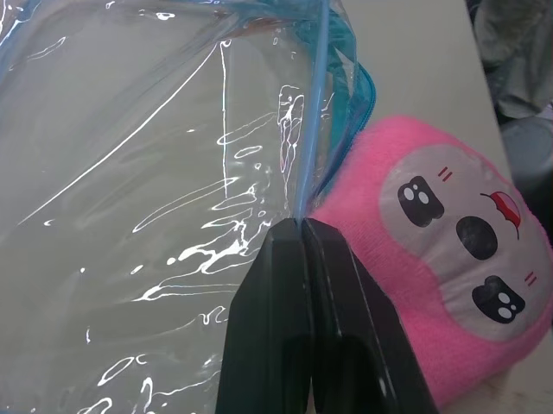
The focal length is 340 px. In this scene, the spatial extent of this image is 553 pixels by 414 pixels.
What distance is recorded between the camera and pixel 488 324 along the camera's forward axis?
10.4 centimetres

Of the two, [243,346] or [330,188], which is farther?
[330,188]

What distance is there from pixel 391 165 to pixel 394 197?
13 millimetres

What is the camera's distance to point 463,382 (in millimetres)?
103

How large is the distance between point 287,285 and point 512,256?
0.084 m

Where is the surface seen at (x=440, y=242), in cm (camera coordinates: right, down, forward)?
(5.1, 1.1, 10.7)

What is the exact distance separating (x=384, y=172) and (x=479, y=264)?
0.041 m

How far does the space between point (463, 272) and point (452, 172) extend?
0.034m

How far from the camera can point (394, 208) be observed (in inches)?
4.23

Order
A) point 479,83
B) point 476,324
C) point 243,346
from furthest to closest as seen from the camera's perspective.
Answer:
1. point 479,83
2. point 476,324
3. point 243,346

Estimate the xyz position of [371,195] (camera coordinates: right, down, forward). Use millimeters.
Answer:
(30, -4, 110)

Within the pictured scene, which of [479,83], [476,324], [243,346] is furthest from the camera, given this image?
[479,83]

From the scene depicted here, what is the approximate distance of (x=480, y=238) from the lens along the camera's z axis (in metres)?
0.108

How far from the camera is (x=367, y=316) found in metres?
0.061

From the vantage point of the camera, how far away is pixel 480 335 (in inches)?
4.10

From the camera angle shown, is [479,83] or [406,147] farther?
[479,83]

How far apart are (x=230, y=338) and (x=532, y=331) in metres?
0.103

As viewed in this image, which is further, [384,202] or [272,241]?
[384,202]

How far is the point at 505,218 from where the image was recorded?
112 mm

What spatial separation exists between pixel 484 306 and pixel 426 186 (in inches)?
1.62

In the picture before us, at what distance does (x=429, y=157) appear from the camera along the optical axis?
0.116 metres

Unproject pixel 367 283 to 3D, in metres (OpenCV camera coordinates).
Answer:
(0.018, 0.015, 0.067)

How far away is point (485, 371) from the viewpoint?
4.13 inches
